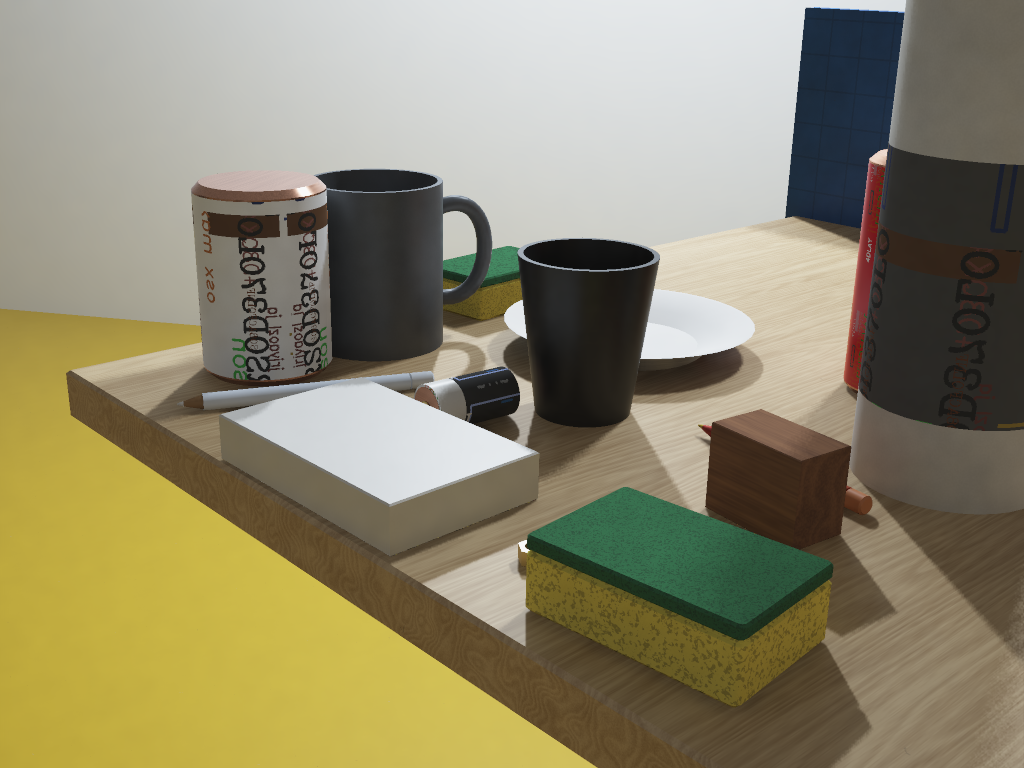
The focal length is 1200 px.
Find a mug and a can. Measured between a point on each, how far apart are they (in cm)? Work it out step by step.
Mug: pixel (393, 261), depth ≈ 69.9 cm
Can: pixel (263, 276), depth ≈ 64.7 cm
Difference across the image ≈ 6.7 cm
Depth difference = 69.9 - 64.7 = 5.2 cm
Distance = √(difference across the image² + depth difference²) = √(6.7² + 5.2²) = 8.5 cm
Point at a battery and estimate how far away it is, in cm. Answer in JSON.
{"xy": [473, 395], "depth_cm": 60.8}
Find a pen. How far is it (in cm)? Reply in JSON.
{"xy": [286, 390], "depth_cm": 64.5}
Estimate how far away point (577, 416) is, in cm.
62.0
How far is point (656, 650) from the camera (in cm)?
40.6
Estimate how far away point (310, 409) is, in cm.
57.4
